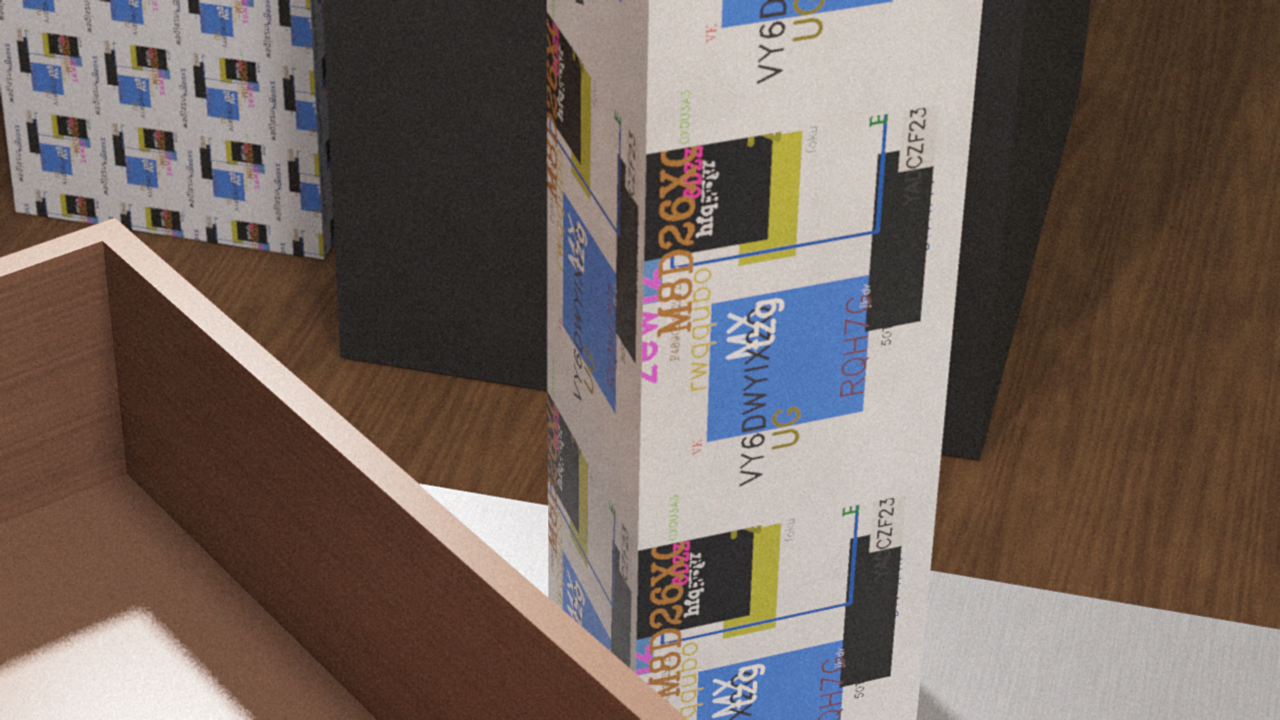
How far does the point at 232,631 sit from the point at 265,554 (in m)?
0.022

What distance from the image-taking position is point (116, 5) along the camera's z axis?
97.87 inches

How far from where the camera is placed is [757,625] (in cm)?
65.4

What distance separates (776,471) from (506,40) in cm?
164.0

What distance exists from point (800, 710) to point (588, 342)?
0.103 m

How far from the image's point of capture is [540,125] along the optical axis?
2.279 meters

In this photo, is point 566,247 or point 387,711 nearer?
point 566,247

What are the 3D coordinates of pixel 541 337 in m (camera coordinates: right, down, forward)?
(-0.080, -0.018, 2.391)

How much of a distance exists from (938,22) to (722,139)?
1.92 inches

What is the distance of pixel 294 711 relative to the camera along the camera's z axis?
69.4cm

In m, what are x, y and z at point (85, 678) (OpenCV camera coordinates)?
(-0.132, 0.076, 0.702)

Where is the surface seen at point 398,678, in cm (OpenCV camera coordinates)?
(-5.5, 7.3, 67.4)

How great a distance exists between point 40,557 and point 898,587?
22.3 centimetres

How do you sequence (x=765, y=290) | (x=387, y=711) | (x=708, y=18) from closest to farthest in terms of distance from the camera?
(x=708, y=18) < (x=765, y=290) < (x=387, y=711)

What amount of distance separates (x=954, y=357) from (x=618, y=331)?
5.595 feet

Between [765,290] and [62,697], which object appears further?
[62,697]

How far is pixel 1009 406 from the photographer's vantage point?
7.934 feet

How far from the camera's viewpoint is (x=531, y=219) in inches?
91.72

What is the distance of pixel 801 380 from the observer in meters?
0.620

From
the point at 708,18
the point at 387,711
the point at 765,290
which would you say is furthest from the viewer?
the point at 387,711

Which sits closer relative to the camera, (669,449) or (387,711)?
(669,449)

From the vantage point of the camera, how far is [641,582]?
2.086 feet

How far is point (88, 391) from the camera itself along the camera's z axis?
2.455ft
